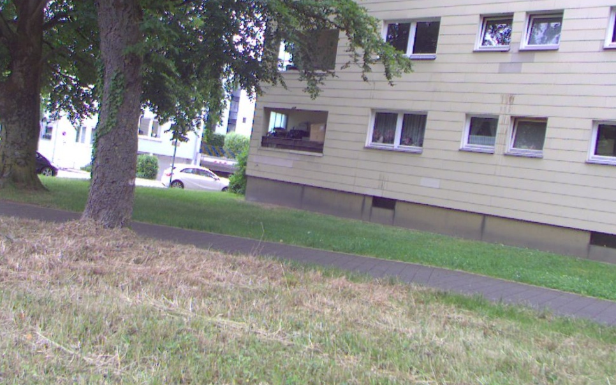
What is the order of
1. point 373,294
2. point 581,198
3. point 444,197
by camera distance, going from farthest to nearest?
point 444,197
point 581,198
point 373,294

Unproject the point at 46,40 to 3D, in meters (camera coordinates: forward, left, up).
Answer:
(18.65, 7.99, 4.47)

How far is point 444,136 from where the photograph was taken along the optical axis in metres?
18.0

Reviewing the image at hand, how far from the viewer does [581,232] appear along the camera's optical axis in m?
15.8

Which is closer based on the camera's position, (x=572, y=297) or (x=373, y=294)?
(x=373, y=294)

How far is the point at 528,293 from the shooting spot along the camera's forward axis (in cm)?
906

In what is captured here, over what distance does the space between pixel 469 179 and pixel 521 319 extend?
11.1m

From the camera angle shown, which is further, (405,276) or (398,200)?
(398,200)

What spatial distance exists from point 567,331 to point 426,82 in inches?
506

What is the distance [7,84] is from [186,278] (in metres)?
11.4

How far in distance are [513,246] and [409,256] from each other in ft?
17.2

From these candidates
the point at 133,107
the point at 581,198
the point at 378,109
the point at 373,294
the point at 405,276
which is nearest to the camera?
the point at 373,294

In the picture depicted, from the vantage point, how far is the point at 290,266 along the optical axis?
8066 millimetres

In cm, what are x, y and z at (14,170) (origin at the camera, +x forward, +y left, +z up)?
(1479, 714, 53)

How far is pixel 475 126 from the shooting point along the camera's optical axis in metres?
18.1

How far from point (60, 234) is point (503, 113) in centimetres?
1282

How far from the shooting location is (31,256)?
6255 millimetres

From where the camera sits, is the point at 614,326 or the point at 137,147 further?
the point at 137,147

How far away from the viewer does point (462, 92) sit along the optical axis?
17827 mm

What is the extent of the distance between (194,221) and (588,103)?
9.87 m

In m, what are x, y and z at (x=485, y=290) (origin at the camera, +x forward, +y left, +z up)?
(8.74, -2.38, -1.28)

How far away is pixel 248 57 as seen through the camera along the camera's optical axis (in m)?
15.9

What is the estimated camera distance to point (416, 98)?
1865cm
